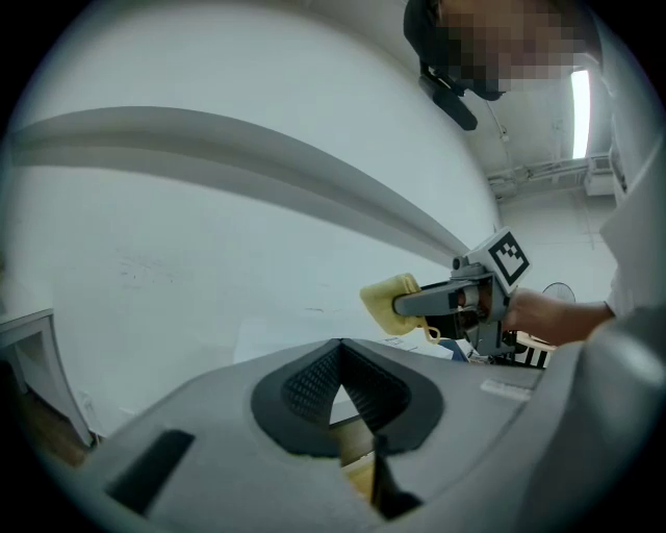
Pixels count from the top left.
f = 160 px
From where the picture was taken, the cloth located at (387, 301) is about 20.1 centimetres away.
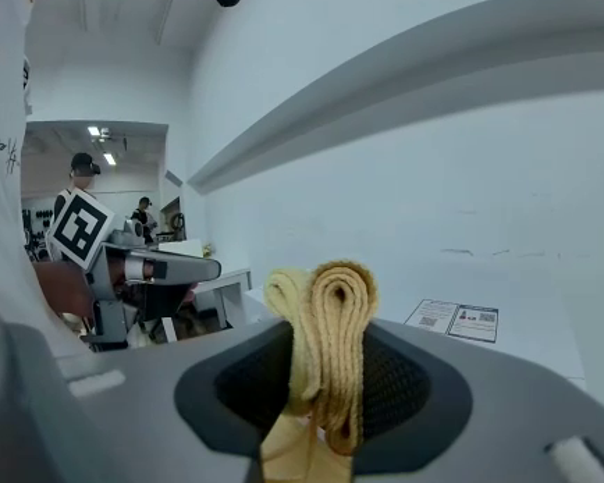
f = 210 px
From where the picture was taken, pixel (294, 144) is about 84.6 centimetres away.
